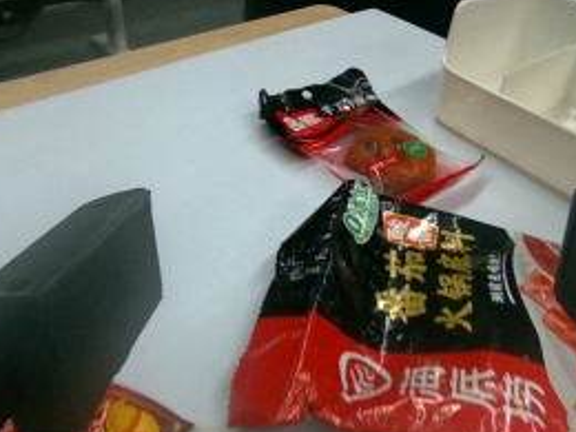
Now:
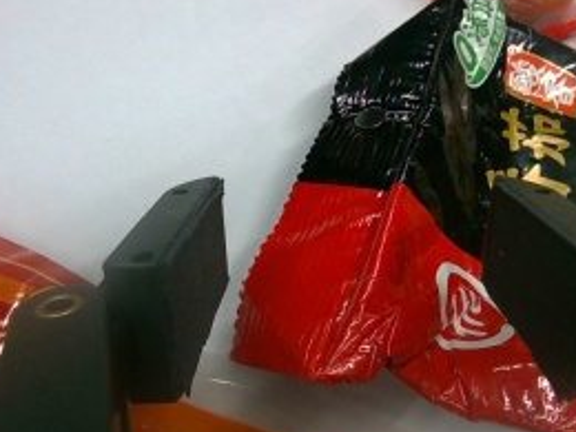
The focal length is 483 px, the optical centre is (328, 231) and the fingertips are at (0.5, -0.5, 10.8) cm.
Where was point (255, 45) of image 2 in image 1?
[226, 236]
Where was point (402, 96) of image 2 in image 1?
[315, 258]
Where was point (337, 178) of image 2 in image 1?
[280, 313]
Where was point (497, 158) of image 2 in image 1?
[380, 284]
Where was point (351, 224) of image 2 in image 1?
[288, 338]
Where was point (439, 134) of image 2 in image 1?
[338, 277]
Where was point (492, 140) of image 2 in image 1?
[376, 274]
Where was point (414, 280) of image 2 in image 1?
[324, 363]
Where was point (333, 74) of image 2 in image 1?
[275, 249]
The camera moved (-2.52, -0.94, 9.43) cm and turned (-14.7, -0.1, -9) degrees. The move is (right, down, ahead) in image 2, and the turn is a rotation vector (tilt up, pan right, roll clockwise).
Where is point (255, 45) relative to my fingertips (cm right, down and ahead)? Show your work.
Match in image 1: (226, 236)
Lens distortion: small
Without the rotation = (226, 236) rotated by (14.7, 0.1, 9) degrees = (234, 93)
Parallax in y = 93 - 45 = 48 px
Pixels from centre = 93 - 231 = -138 px
Depth = (focal length * move down - pixels from centre * move ahead) / parallax = (483 * (-0.94) - (-138) * 9.43) / 48 = (-454.02 - (-1301.34)) / 48 = 847.32 / 48 = 17.7 cm
Right of the camera = (x - centre x) * depth / focal length = (255 - 328) * 17.7 / 483 = -2.7 cm
Down from the camera = (y - centre y) * depth / focal length = (45 - 231) * 17.7 / 483 = -6.8 cm
From the fingertips = (right, down, depth) - fingertips = (-2.7, -6.8, 17.7) - (0.5, -0.5, 10.8) = (-3.2, -6.3, 6.9) cm
Would the fingertips close on that exact spot? no
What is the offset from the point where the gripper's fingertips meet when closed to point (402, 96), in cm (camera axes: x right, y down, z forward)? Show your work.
Match in image 1: (315, 258)
Lens distortion: small
Without the rotation = (315, 258) rotated by (14.7, 0.1, 9) degrees = (321, 131)
Parallax in x = 321 - 402 = -81 px
Pixels from centre = 321 - 328 = -7 px
Depth = (focal length * move right - pixels from centre * move ahead) / parallax = (483 * (-2.52) - (-7) * 9.43) / (-81) = (-1217.16 - (-66.01)) / (-81) = -1151.15 / (-81) = 14.2 cm
Right of the camera = (x - centre x) * depth / focal length = (402 - 328) * 14.2 / 483 = 2.2 cm
Down from the camera = (y - centre y) * depth / focal length = (96 - 231) * 14.2 / 483 = -4.0 cm
From the fingertips = (right, down, depth) - fingertips = (2.2, -4.0, 14.2) - (0.5, -0.5, 10.8) = (1.7, -3.5, 3.4) cm
Would the fingertips close on that exact spot? no
